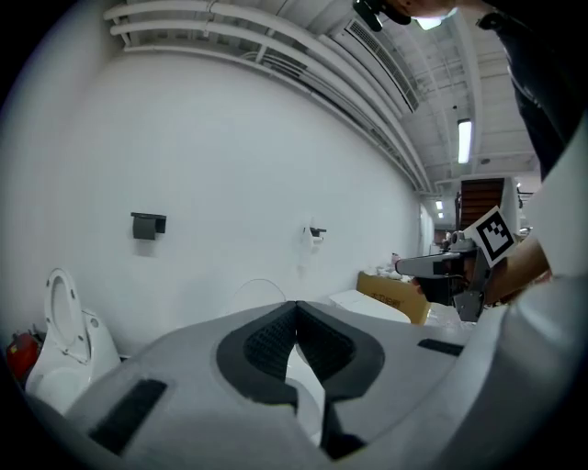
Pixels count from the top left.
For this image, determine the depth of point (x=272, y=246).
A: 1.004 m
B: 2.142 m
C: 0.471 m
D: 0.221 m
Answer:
A
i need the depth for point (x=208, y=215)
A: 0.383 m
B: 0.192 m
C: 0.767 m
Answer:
C
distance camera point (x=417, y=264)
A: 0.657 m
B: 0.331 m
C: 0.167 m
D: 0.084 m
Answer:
C
